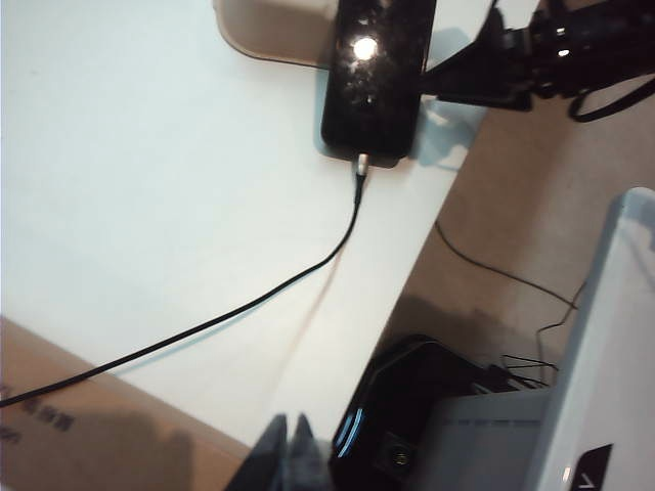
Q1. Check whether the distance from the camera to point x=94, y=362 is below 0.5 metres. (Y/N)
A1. Y

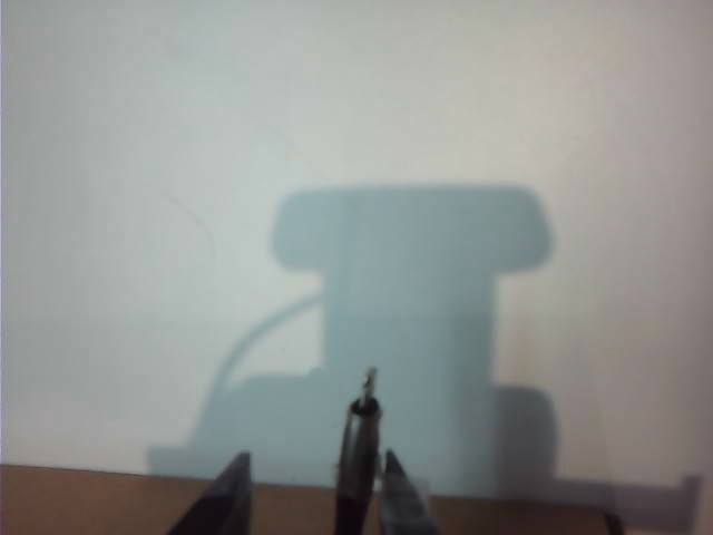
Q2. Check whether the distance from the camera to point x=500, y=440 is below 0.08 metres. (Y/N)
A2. N

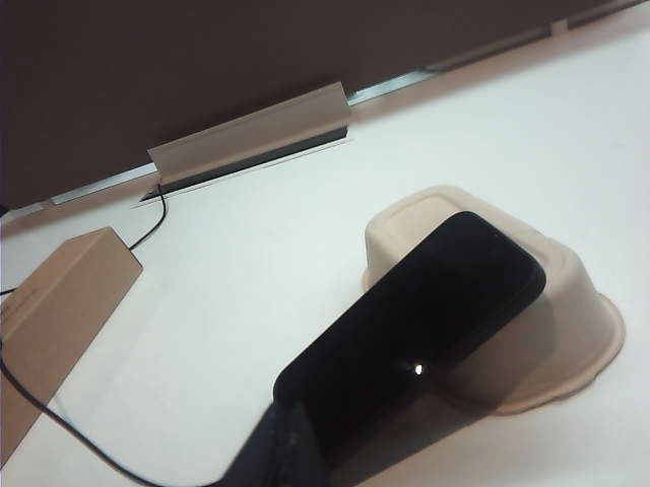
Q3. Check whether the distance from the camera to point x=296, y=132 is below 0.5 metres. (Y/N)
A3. N

